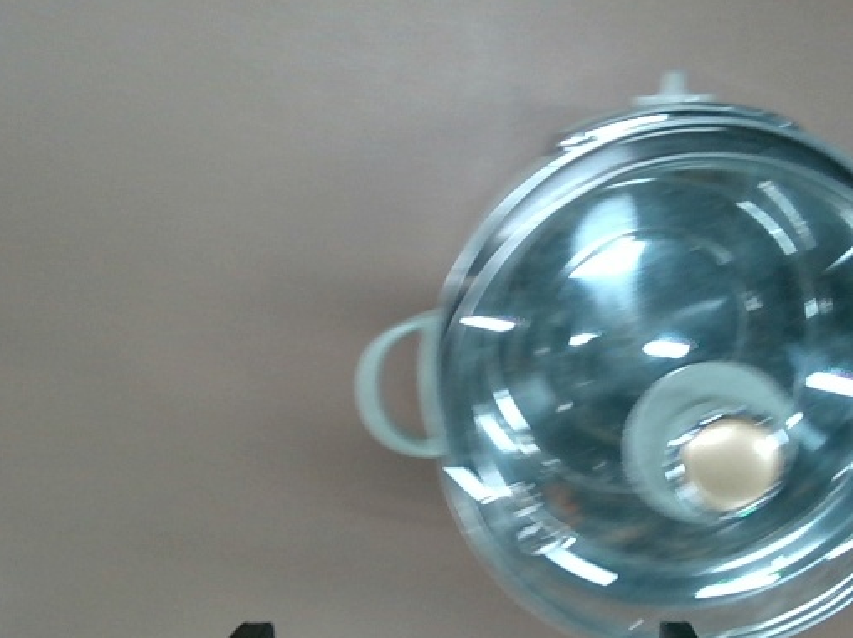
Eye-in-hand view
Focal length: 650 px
Which of these two is further from the camera: the round knob, the small loop handle? Answer: the small loop handle
Please work out how wide the round knob is. Answer: roughly 34mm
